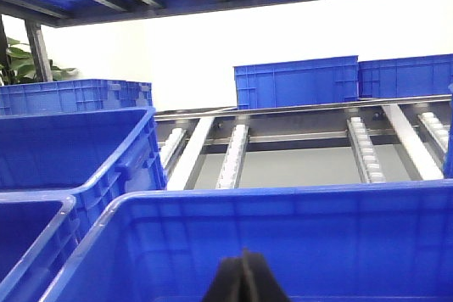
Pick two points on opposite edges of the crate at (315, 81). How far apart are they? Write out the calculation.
Physical span ≈ 37.8 cm
Edge pixels: (236, 88), (356, 78)
Span in the image = √((356 - 236)² + (88 - 78)²) = 120 px
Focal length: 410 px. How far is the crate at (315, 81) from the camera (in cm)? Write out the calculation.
Distance from the camera = focal length · physical span / span in the image = 410 · 37.8 / 120 = 129.1 cm
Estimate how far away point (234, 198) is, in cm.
46.4
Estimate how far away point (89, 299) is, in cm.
39.9
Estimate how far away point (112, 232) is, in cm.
45.4
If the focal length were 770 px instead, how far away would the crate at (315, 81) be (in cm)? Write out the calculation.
Distance from the camera = focal length · physical span / span in the image = 770 · 37.8 / 120 = 242.5 cm
